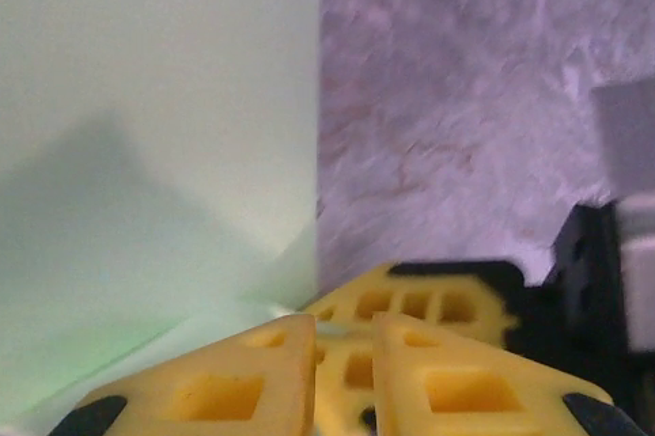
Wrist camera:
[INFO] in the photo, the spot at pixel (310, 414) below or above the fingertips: below
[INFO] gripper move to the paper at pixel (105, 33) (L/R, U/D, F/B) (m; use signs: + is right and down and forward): (-0.050, -0.044, 0.042)
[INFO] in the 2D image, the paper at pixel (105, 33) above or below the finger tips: above
